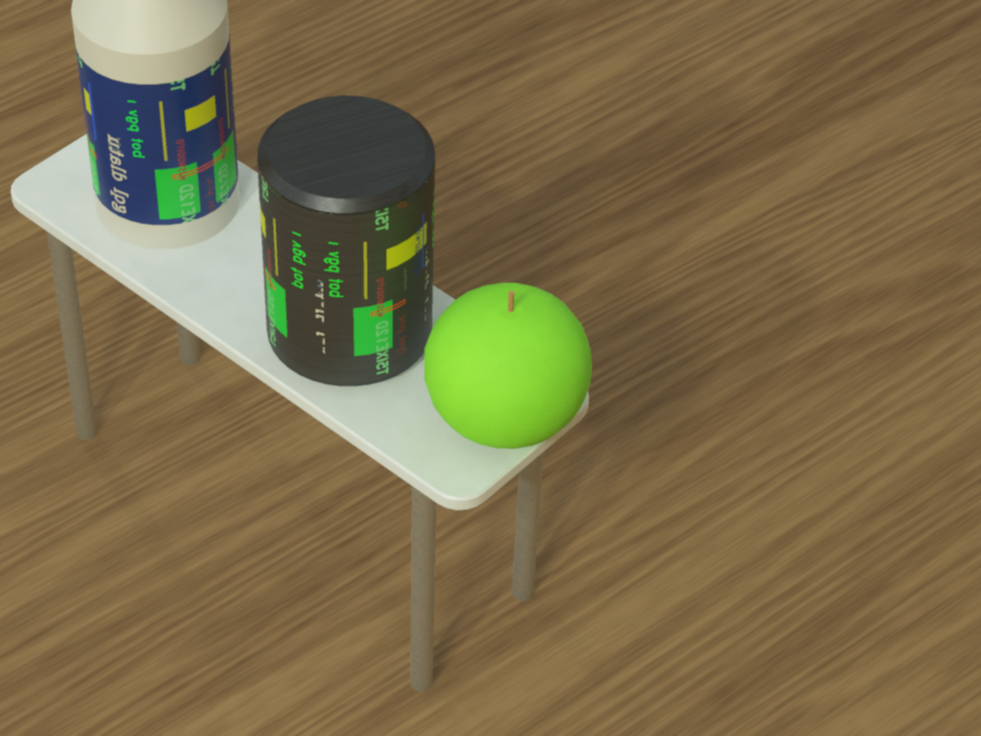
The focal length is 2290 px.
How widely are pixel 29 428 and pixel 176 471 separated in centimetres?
8.4

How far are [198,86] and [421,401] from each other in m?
0.169

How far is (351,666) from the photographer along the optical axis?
109.6 centimetres

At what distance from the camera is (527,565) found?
1.107 m

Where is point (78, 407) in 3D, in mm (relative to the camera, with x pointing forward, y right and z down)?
(1174, -211, 20)

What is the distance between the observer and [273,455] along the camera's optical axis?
1.189 meters

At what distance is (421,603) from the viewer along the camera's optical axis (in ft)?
3.409

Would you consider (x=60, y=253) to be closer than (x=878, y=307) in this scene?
Yes

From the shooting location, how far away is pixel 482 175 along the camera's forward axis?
53.00 inches

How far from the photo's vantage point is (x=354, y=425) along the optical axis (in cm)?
99.0

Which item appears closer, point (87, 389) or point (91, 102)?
point (91, 102)

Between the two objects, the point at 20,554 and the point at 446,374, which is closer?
the point at 446,374

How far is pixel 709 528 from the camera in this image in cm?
116.3

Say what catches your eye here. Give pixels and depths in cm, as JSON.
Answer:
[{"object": "can", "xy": [347, 239], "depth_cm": 93.8}]

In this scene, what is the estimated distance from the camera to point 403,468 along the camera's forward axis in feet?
3.198

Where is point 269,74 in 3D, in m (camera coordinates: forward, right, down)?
(1.405, -0.136, -0.180)

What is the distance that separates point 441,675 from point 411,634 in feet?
0.142

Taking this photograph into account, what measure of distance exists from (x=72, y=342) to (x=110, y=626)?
143 mm
